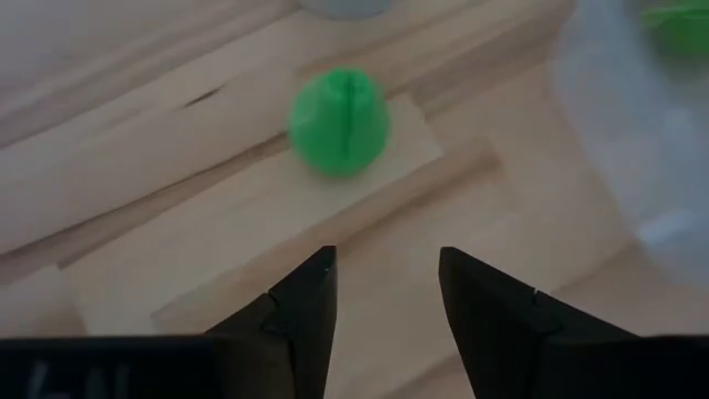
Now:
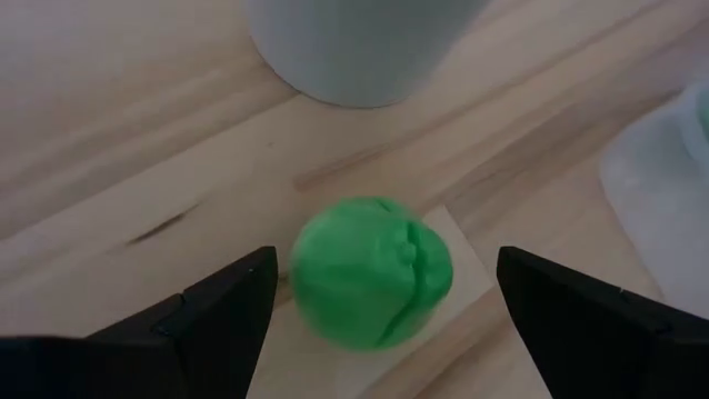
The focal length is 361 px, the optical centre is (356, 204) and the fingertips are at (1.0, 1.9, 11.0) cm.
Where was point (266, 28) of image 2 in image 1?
out of view
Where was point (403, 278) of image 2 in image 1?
[337, 98]
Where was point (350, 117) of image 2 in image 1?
[340, 26]
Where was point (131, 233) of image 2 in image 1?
[186, 100]
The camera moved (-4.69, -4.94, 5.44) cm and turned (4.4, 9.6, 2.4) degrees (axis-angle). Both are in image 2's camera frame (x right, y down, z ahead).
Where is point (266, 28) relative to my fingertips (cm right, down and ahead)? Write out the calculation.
Same point in image 1: out of view, so can't triangulate
Estimated depth ≈ 13.6 cm
Right of the camera = (x − centre x) × depth ÷ focal length = (266 − 356) × 13.6 ÷ 361 = -3.4 cm
Down from the camera = (y − centre y) × depth ÷ focal length = (28 − 204) × 13.6 ÷ 361 = -6.6 cm
From the fingertips = (right, down, depth) − fingertips = (-3.4, -6.6, 13.6) − (1.0, 1.9, 11.0) = (-4.4, -8.5, 2.6) cm
Between the fingers? no
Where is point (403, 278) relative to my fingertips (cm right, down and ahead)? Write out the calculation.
Same point in image 1: (337, 98)
Lens distortion: small
Without the rotation = (337, 98) rotated by (-4.4, -9.6, -2.4) degrees = (272, 128)
Parallax in y = 128 − 278 = -150 px
Pixels from centre = 128 − 204 = -76 px
Depth = (focal length × move down − pixels from centre × move ahead) ÷ parallax = (361 × (-4.94) − (-76) × 5.44) ÷ (-150) = (-1783.34 − (-413.44)) ÷ (-150) = -1369.9 ÷ (-150) = 9.1 cm
Right of the camera = (x − centre x) × depth ÷ focal length = (403 − 356) × 9.1 ÷ 361 = 1.2 cm
Down from the camera = (y − centre y) × depth ÷ focal length = (278 − 204) × 9.1 ÷ 361 = 1.9 cm
From the fingertips = (right, down, depth) − fingertips = (1.2, 1.9, 9.1) − (1.0, 1.9, 11.0) = (0.2, 0.0, -1.9) cm
Between the fingers? yes
